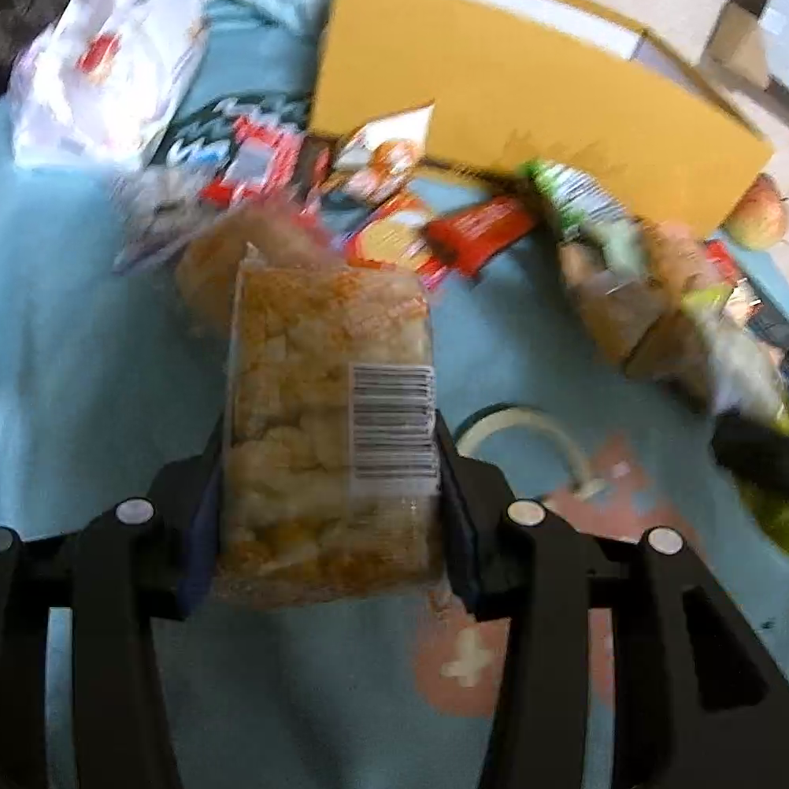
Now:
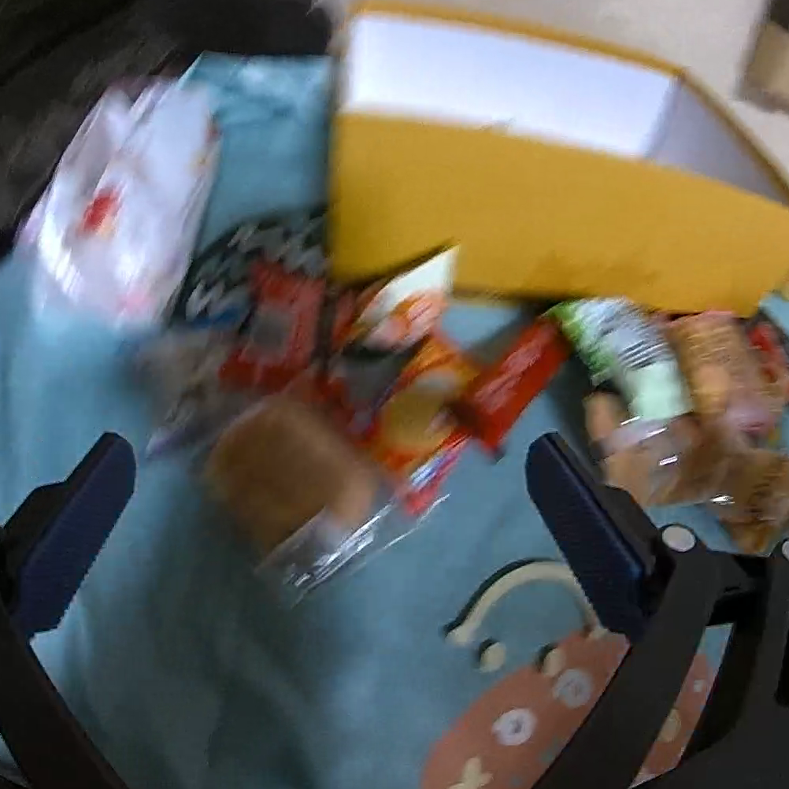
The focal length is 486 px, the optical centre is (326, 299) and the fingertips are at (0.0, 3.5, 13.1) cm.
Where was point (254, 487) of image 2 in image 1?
[231, 276]
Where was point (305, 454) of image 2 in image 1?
[285, 246]
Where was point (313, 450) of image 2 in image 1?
[293, 245]
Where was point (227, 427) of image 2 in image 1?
[204, 227]
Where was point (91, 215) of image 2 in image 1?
[90, 53]
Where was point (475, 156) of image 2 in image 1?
[459, 22]
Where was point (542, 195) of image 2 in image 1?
[516, 67]
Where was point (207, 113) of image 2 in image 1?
[203, 3]
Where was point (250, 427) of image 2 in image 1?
[229, 223]
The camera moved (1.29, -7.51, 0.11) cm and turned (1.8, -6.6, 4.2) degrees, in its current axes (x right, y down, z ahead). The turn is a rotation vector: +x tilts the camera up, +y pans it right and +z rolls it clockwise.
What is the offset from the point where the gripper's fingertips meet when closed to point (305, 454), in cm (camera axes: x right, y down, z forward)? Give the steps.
Same point in image 1: (285, 246)
Lens distortion: small
Without the rotation = (285, 246) rotated by (-1.8, 6.6, -4.2) degrees = (338, 263)
Disparity in y = 263 − 454 = -191 px
Pixels from centre = 263 − 299 = -36 px
Depth = (focal length × move down − pixels from centre × move ahead) / disparity = (486 × (-7.51) − (-36) × 0.11) / (-191) = (-3649.86 − (-3.96)) / (-191) = -3645.9 / (-191) = 19.1 cm
Right of the camera ≈ -0.8 cm
Down from the camera ≈ 6.3 cm
From the fingertips = (right, down, depth) − fingertips = (-0.8, 6.3, 19.1) − (0.0, 3.5, 13.1) = (-0.8, 2.8, 6.0) cm
Between the fingers? no
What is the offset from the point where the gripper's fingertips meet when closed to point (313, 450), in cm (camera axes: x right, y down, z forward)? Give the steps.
Same point in image 1: (293, 245)
Lens distortion: small
Without the rotation = (293, 245) rotated by (-1.8, 6.6, -4.2) degrees = (346, 261)
Disparity in y = 261 − 450 = -189 px
Pixels from centre = 261 − 299 = -38 px
Depth = (focal length × move down − pixels from centre × move ahead) / disparity = (486 × (-7.51) − (-38) × 0.11) / (-189) = (-3649.86 − (-4.18)) / (-189) = -3645.68 / (-189) = 19.3 cm
Right of the camera ≈ -0.5 cm
Down from the camera ≈ 6.2 cm
From the fingertips = (right, down, depth) − fingertips = (-0.5, 6.2, 19.3) − (0.0, 3.5, 13.1) = (-0.5, 2.7, 6.2) cm
Between the fingers? no
